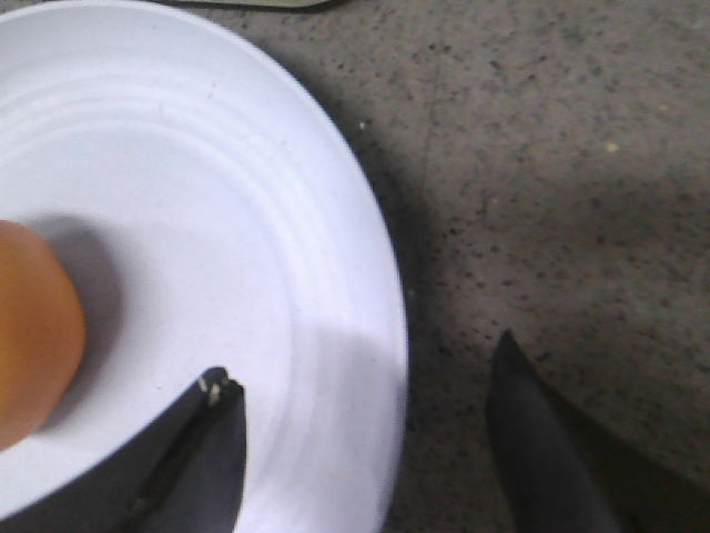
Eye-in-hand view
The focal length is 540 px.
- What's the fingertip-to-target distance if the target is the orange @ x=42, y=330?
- 3.9 in
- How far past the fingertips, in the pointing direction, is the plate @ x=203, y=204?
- 3.3 in
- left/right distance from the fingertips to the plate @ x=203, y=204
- left by 2.1 in
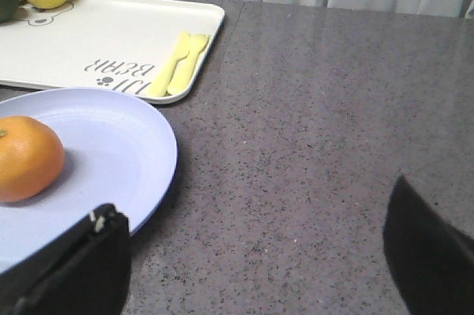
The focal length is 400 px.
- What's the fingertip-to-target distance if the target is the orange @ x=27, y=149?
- 10.7 in
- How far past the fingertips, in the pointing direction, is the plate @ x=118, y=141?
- 10.6 in
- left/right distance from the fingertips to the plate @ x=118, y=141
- left by 5.3 in
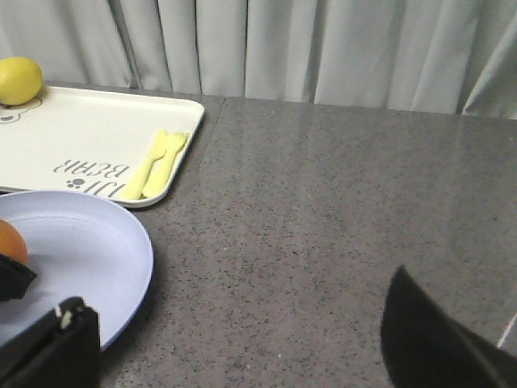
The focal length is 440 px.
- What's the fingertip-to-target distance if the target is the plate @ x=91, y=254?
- 12.7 in
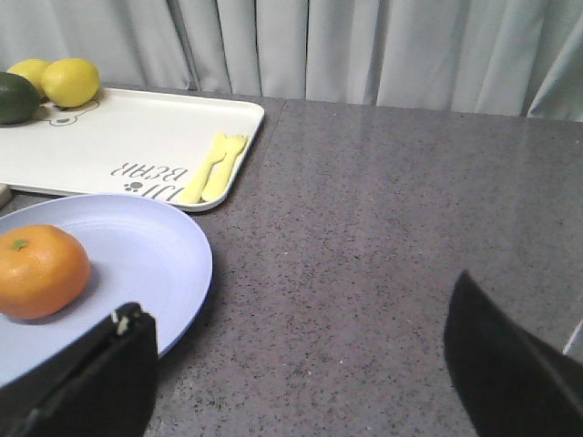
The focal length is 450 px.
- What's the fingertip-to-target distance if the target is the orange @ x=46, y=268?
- 11.1 in
